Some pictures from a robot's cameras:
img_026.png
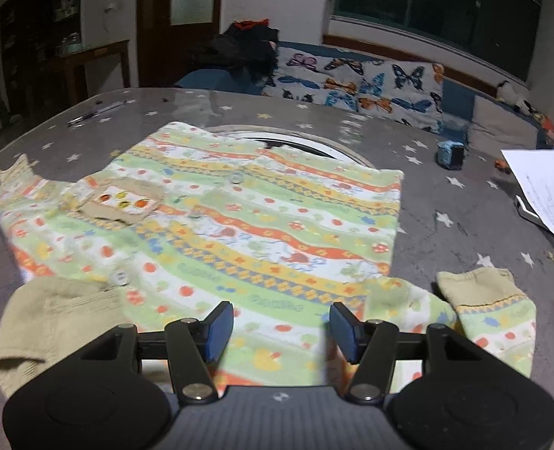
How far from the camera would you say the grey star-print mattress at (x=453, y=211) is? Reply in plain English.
From the lens, the grey star-print mattress at (x=453, y=211) is about 11.6 in away.
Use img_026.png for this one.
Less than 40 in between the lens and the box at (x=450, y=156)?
Yes.
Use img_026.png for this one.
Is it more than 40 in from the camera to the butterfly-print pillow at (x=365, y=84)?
Yes.
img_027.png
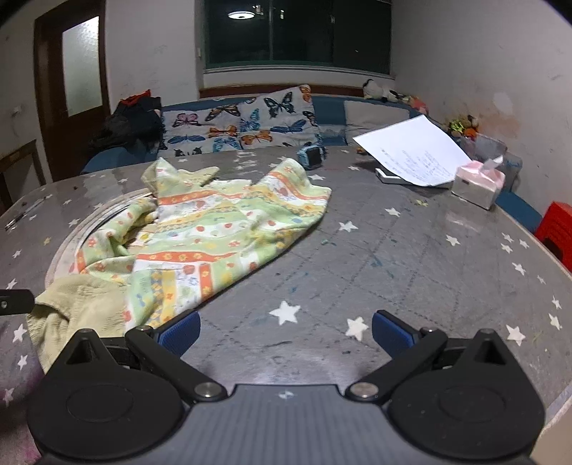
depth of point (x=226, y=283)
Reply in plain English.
Point (x=226, y=283) sits 9.2 in from the camera.
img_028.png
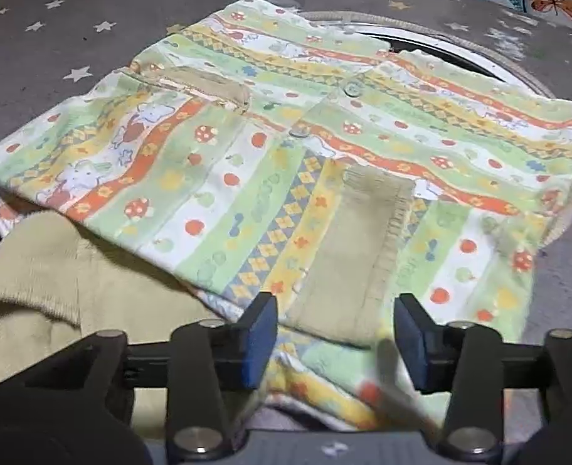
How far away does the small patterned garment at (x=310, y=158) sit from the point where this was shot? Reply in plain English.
The distance from the camera to the small patterned garment at (x=310, y=158) is 9.4 in.
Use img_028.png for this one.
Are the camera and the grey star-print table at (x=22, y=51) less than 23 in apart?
Yes.
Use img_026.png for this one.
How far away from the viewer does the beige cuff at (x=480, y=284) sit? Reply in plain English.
The distance between the camera and the beige cuff at (x=480, y=284) comes out to 7.2 in.
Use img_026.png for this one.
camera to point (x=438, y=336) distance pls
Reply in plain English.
Point (x=438, y=336) lies at roughly 2.9 in from the camera.
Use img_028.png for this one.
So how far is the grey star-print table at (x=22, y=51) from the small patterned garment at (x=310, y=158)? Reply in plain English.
The real-world distance between the grey star-print table at (x=22, y=51) and the small patterned garment at (x=310, y=158) is approximately 12.5 in.
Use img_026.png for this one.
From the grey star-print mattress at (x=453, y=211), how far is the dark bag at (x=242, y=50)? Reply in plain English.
Measured in 3D, the distance from the grey star-print mattress at (x=453, y=211) to the dark bag at (x=242, y=50) is 61.9 in.
